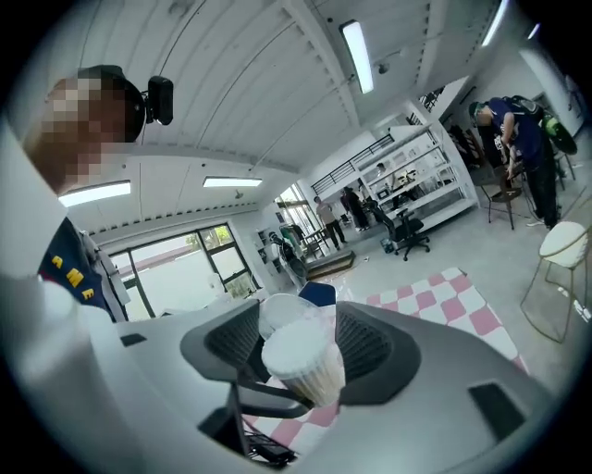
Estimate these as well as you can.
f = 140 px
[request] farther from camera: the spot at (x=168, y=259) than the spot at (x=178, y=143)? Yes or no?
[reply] yes
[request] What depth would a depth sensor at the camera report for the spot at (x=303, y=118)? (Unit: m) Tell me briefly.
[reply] 1.99 meters.
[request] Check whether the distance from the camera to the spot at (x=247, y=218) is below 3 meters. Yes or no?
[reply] no
